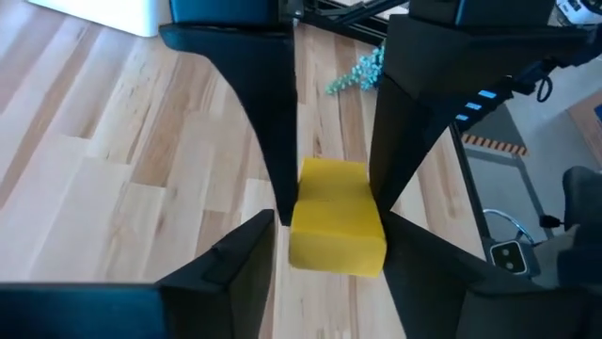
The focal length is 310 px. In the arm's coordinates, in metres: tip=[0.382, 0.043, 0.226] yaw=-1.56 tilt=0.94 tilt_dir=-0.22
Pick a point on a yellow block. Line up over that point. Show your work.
Yellow block: pixel (337, 245)
Going straight down, the gripper lands at: (331, 225)
Error right in the image ≈ -0.003 m
Error up in the image ≈ -0.011 m
Image right, in the arm's axes = (cos(yaw), sin(yaw)) = (cos(-1.56), sin(-1.56)) = (0.011, -1.000)
Image up, in the arm's axes = (-sin(yaw), cos(yaw)) = (1.000, 0.011)
Move = error right · image right + error up · image up = -0.003 · (0.011, -1.000) + (-0.011) · (1.000, 0.011) = (-0.011, 0.003) m
New position = tip + move = (0.382, 0.043) + (-0.011, 0.003) = (0.371, 0.046) m
Distance to move = √((-0.011)² + 0.003²) = 0.011 m
Lined up to begin with (within 0.02 m)? 0.011 < 0.02, so yes
